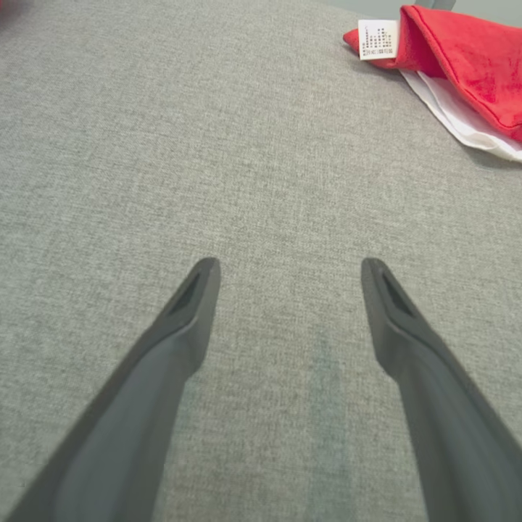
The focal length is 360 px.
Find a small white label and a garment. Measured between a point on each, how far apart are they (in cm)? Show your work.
Small white label: at (378, 31), depth ≈ 22.4 cm
Garment: at (471, 60), depth ≈ 21.0 cm
Difference in the image plane ≈ 5.8 cm
Depth difference = 22.4 - 21.0 = 1.4 cm
Straight-line distance = sqrt(difference in the image plane^2 + depth difference^2) = sqrt(5.8^2 + 1.4^2) = 6.0 cm
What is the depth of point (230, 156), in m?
0.163
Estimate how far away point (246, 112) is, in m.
0.183
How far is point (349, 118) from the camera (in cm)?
19.7
